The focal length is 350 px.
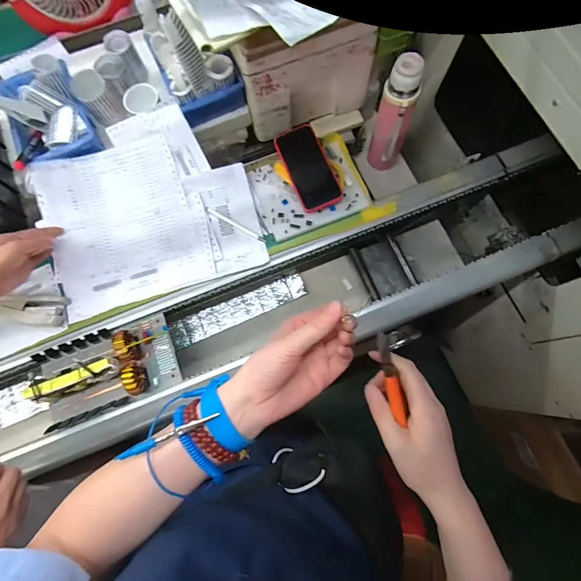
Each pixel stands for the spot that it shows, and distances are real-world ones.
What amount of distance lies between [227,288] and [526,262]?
53.2 centimetres

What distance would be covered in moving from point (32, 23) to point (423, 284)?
0.938 meters

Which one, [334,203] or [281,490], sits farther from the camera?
[334,203]

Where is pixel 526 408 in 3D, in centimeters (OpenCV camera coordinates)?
(58.8, 29.4, 86.0)

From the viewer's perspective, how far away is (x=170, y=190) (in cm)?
63.7

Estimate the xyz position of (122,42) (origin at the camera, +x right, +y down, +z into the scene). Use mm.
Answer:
(-304, -447, 623)

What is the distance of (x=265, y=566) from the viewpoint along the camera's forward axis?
0.232m

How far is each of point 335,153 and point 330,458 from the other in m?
0.533

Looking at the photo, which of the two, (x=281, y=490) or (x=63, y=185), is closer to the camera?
(x=281, y=490)

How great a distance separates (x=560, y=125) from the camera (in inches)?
20.50

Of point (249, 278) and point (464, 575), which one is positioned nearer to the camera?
point (464, 575)

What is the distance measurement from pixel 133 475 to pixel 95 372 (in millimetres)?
314

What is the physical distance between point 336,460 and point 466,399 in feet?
3.230

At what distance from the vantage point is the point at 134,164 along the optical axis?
2.056 feet

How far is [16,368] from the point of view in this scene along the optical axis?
605 mm

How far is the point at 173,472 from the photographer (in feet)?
0.938

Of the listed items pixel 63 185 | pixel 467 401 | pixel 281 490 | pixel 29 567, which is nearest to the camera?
pixel 29 567

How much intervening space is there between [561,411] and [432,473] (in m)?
0.672

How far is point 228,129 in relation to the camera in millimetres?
689

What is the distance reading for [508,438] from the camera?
1077mm

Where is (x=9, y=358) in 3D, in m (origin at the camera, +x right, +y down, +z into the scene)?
(-0.493, 0.119, 0.605)

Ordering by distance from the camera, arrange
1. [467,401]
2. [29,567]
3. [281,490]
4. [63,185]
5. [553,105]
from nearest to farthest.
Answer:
[29,567] → [281,490] → [553,105] → [63,185] → [467,401]

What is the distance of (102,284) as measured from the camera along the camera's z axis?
0.613 m
